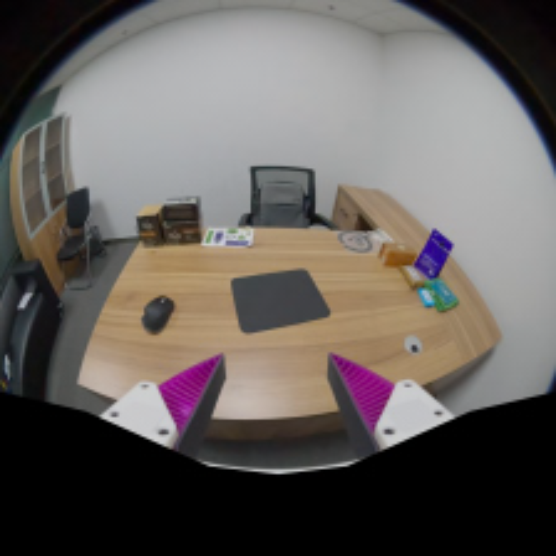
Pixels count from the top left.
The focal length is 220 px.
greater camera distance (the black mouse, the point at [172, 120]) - the point at [172, 120]
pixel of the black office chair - [286, 194]
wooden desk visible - yes
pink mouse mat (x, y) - pink mouse mat not visible
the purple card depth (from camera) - 0.718 m
